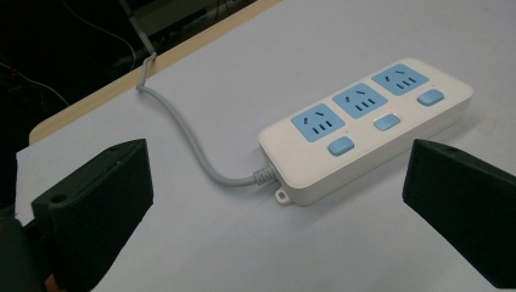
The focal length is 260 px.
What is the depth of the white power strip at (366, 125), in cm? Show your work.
True size ≈ 16.5 cm
Edge pixels: (276, 172), (455, 79)
Size in pixels = √((455 − 276)² + (172 − 79)²) = 202 px
Distance = focal length × true size ÷ size in pixels = 260 × 16.5 ÷ 202 = 21.2 cm
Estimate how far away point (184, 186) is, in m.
0.249
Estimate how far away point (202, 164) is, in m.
0.255
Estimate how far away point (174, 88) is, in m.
0.362
